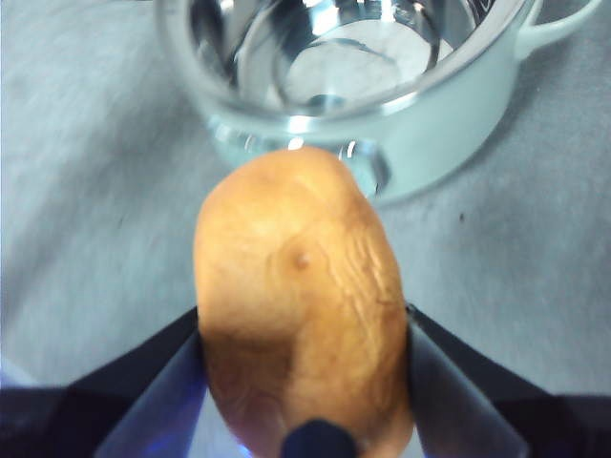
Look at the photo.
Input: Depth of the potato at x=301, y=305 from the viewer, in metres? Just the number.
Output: 0.093
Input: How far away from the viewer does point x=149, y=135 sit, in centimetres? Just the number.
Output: 43.6
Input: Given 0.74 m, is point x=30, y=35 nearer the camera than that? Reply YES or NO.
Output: YES
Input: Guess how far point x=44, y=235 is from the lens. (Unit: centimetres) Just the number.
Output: 42.5
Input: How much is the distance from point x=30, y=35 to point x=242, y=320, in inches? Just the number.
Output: 24.2
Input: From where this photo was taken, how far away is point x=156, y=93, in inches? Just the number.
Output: 17.9
